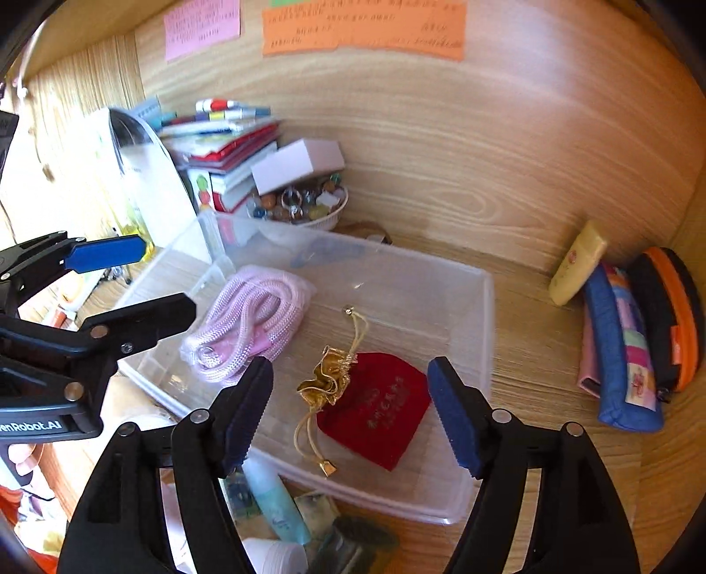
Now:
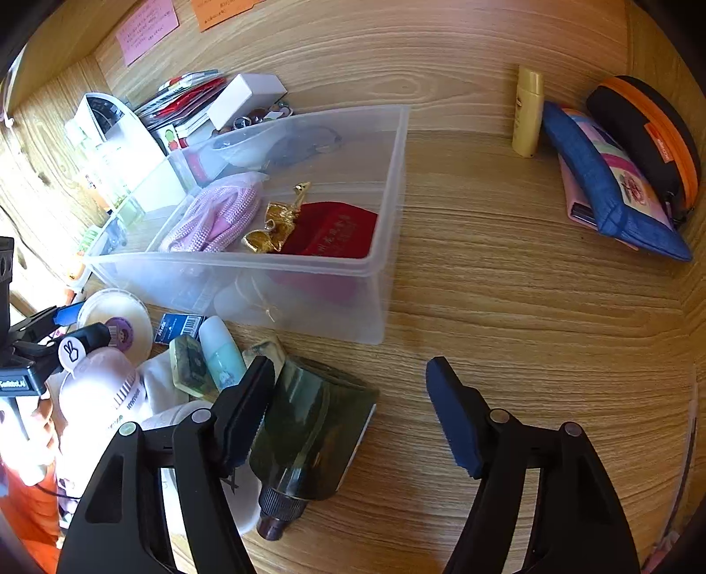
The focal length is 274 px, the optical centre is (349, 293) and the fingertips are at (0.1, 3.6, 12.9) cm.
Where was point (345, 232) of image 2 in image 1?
[399, 400]
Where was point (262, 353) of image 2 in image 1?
[316, 502]
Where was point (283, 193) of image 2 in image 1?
[328, 306]
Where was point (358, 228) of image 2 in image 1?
[411, 396]
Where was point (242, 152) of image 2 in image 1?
[286, 236]
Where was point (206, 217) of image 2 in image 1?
[248, 332]
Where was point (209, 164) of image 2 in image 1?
[241, 229]
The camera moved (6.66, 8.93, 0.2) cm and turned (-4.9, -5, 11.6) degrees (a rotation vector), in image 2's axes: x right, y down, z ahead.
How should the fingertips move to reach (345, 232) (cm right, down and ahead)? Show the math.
In image 1: (399, 400)
Lens distortion: small
Without the rotation = (399, 400) rotated by (4.9, 5, -11.6) degrees = (441, 362)
Shift in y = 362 - 232 = 130 px
Pixels from centre = 362 - 293 = 69 px
Depth = (focal length · move down - pixels from centre · move ahead) / shift = (274 · 8.93 - 69 · 0.2) / 130 = (2446.82 - 13.8) / 130 = 2433.02 / 130 = 18.7 cm
Right of the camera = (x - centre x) · depth / focal length = (345 - 349) · 18.7 / 274 = -0.3 cm
Down from the camera = (y - centre y) · depth / focal length = (232 - 293) · 18.7 / 274 = -4.2 cm
From the fingertips = (right, down, depth) - fingertips = (-0.3, -4.2, 18.7) - (0.1, 3.6, 12.9) = (-0.4, -7.8, 5.8) cm
Is that point where the fingertips would close? no
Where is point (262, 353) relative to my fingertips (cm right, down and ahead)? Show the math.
In image 1: (316, 502)
Lens distortion: noticeable, but triangulation still works here
Without the rotation = (316, 502) rotated by (4.9, 5, -11.6) degrees = (379, 467)
Shift in x = 379 - 262 = 117 px
Pixels from centre = 379 - 349 = 30 px
Depth = (focal length · move right - pixels from centre · move ahead) / shift = (274 · 6.66 - 30 · 0.2) / 117 = (1824.84 - 6) / 117 = 1818.84 / 117 = 15.5 cm
Right of the camera ≈ -5.2 cm
Down from the camera ≈ 3.5 cm
From the fingertips = (right, down, depth) - fingertips = (-5.2, 3.5, 15.5) - (0.1, 3.6, 12.9) = (-5.3, -0.1, 2.6) cm
Is that point where the fingertips would close? no
